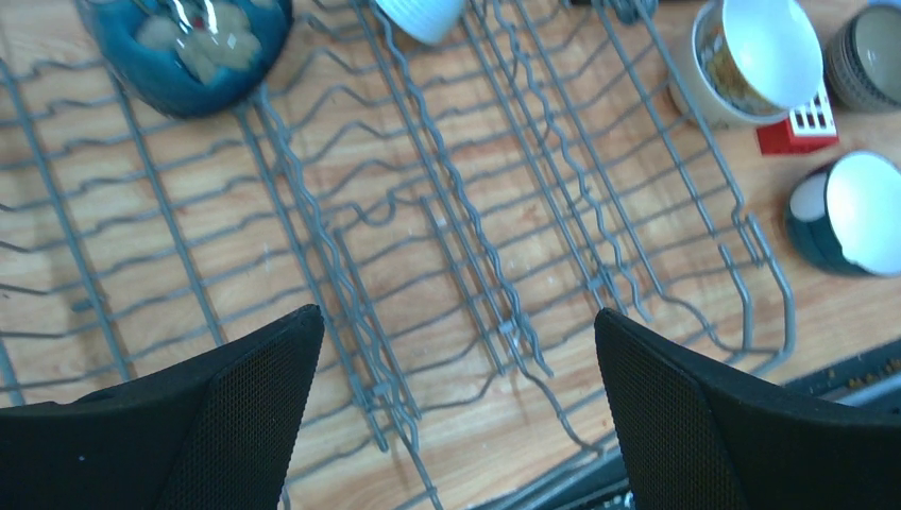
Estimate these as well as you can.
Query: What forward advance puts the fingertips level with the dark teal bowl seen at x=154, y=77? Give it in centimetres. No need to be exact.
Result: Looking down the gripper's axis, the fingertips are behind the dark teal bowl seen at x=154, y=77 by 16 centimetres.
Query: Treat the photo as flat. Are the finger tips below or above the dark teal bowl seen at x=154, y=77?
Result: In the photo, the finger tips are below the dark teal bowl seen at x=154, y=77.
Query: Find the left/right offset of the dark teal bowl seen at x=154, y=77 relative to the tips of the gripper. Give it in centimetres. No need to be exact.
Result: The left-right offset of the dark teal bowl seen at x=154, y=77 with respect to the end effector is 18 centimetres left.
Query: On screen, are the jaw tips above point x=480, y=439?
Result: Yes.
